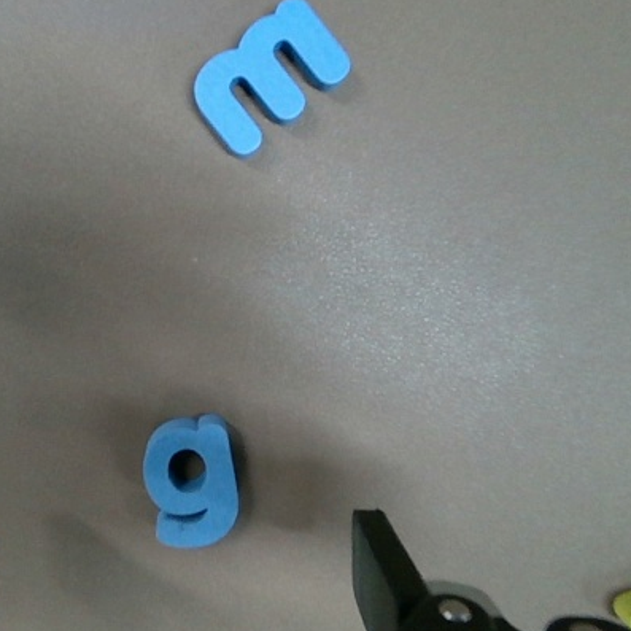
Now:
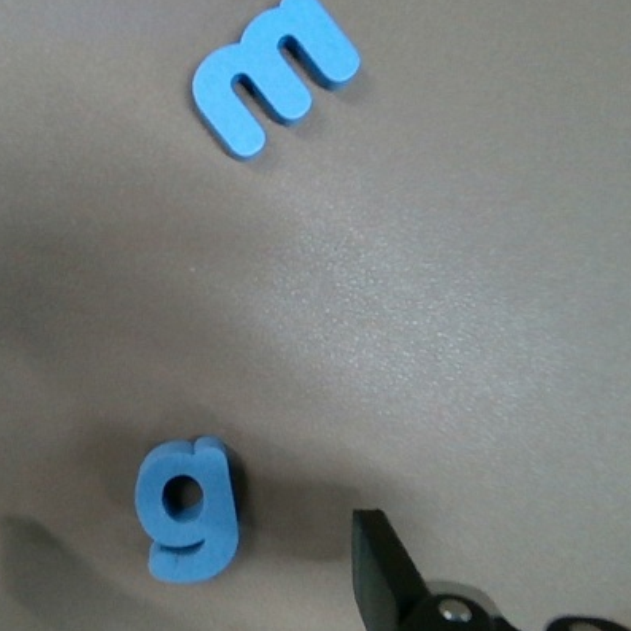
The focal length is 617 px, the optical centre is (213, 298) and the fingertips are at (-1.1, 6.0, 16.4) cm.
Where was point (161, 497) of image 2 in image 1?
[167, 469]
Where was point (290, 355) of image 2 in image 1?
[286, 338]
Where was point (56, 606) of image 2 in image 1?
[70, 568]
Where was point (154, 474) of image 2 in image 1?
[161, 448]
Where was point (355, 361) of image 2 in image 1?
[347, 344]
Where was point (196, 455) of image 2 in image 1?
[199, 431]
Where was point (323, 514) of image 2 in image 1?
[317, 485]
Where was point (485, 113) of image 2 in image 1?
[470, 112]
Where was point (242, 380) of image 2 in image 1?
[242, 362]
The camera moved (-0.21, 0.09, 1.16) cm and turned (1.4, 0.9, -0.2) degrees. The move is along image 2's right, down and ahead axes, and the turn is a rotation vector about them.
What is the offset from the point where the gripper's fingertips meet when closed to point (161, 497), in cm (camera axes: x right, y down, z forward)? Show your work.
Same point in image 1: (167, 469)
Lens distortion: small, but the parallax is too slight for a reliable depth
Depth ≈ 14.8 cm
Right of the camera = (x − centre x) × depth / focal length = (161 − 213) × 14.8 / 617 = -1.2 cm
Down from the camera = (y − centre y) × depth / focal length = (497 − 298) × 14.8 / 617 = 4.8 cm
Offset = (right, down, depth) − fingertips = (-1.2, 4.8, 14.8) − (-1.1, 6.0, 16.4) = (-0.1, -1.2, -1.6) cm
Between the fingers? maybe
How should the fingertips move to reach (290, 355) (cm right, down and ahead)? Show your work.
Same point in image 1: (286, 338)
Lens distortion: small
Without the rotation = (286, 338) rotated by (-1.4, -0.9, 0.2) degrees = (276, 353)
Shift in x = 276 − 290 = -14 px
Pixels from centre = 276 − 213 = 63 px
Depth = (focal length × move right − pixels from centre × move ahead) / shift = (617 × (-0.21) − 63 × 1.16) / (-14) = (-129.57 − 73.08) / (-14) = -202.65 / (-14) = 14.5 cm
Right of the camera = (x − centre x) × depth / focal length = (290 − 213) × 14.5 / 617 = 1.8 cm
Down from the camera = (y − centre y) × depth / focal length = (355 − 298) × 14.5 / 617 = 1.3 cm
Offset = (right, down, depth) − fingertips = (1.8, 1.3, 14.5) − (-1.1, 6.0, 16.4) = (2.9, -4.7, -1.9) cm
Between the fingers? no
